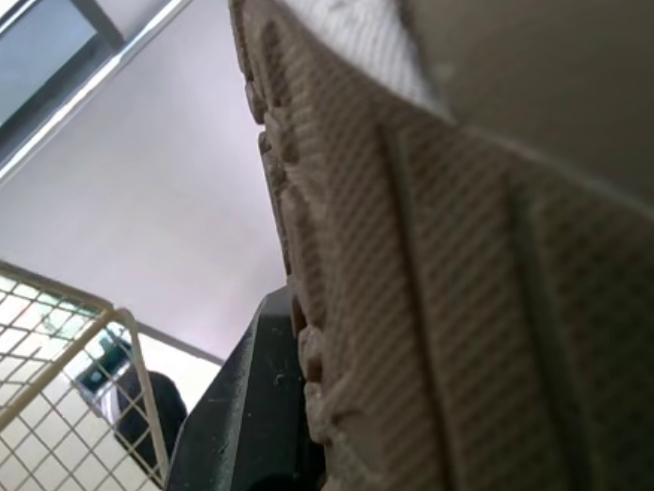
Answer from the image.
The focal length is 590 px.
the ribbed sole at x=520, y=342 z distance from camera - 5.5 cm
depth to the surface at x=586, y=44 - 6.2 cm
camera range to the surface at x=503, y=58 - 6.2 cm
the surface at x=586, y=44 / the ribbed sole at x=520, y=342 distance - 3.3 cm
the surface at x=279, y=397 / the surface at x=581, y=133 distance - 4.4 cm
